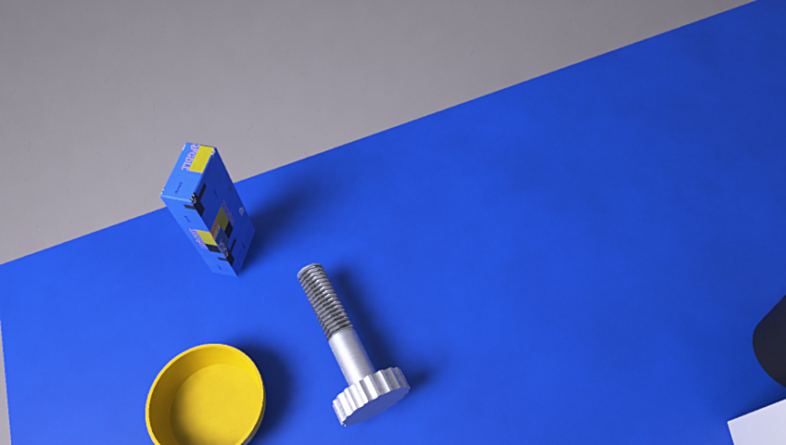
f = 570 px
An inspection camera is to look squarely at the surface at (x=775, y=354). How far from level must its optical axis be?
8°.
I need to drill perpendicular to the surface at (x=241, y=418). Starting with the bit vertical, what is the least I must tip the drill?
0°.
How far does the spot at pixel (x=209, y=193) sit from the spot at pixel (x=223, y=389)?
13 cm.
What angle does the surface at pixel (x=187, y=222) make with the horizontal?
90°.
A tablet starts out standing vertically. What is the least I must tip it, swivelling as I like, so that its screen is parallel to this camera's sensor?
60°.
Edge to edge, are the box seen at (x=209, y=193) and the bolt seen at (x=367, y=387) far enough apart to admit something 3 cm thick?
Yes.
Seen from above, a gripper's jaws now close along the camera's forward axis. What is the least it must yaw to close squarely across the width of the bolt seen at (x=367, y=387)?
63°.
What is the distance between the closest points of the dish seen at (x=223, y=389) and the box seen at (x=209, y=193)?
6 cm.
